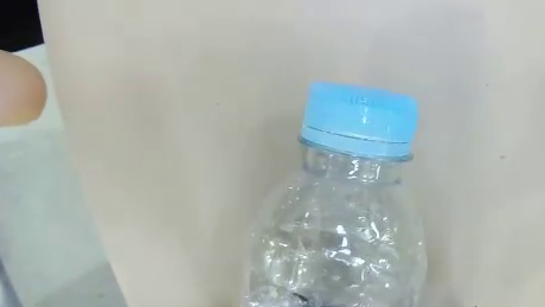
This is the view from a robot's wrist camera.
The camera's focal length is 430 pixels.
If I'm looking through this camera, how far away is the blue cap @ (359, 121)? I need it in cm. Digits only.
10.4
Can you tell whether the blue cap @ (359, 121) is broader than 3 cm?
No
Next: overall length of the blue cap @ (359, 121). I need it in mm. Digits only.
29
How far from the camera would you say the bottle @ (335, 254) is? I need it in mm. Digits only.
114
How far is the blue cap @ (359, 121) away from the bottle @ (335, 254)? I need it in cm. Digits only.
3.5
